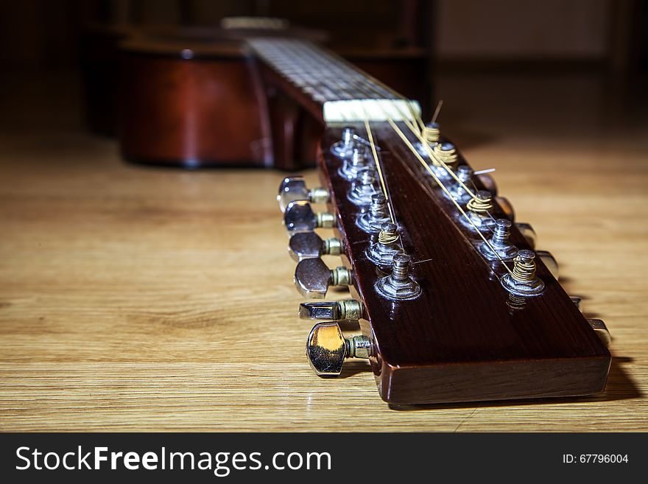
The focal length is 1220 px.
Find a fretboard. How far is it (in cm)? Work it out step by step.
Location: (332, 82)
Edge pixels: (248, 40), (409, 118)
Size in pixels = sqrt((409 - 248)^2 + (118 - 40)^2) = 179 px
Physical size ≈ 12.1 cm
Depth = focal length * physical size / size in pixels = 1220 * 12.1 / 179 = 82.5 cm
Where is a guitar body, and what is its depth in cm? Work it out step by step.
Location: (228, 99)
Edge pixels: (120, 106), (427, 90)
Size in pixels = sqrt((427 - 120)^2 + (106 - 90)^2) = 307 px
Physical size ≈ 25.6 cm
Depth = focal length * physical size / size in pixels = 1220 * 25.6 / 307 = 101.7 cm
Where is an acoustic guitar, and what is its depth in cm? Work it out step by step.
Location: (419, 253)
Edge pixels: (251, 41), (534, 395)
Size in pixels = sqrt((534 - 251)^2 + (395 - 41)^2) = 453 px
Physical size ≈ 20.4 cm
Depth = focal length * physical size / size in pixels = 1220 * 20.4 / 453 = 54.9 cm
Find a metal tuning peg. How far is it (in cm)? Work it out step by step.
Location: (333, 348)
Edge pixels: (306, 351), (372, 345)
Size in pixels = sqrt((372 - 306)^2 + (351 - 345)^2) = 66 px
Physical size ≈ 2.9 cm
Depth = focal length * physical size / size in pixels = 1220 * 2.9 / 66 = 53.6 cm
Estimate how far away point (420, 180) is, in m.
0.629
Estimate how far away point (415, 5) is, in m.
1.342
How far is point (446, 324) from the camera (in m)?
0.510
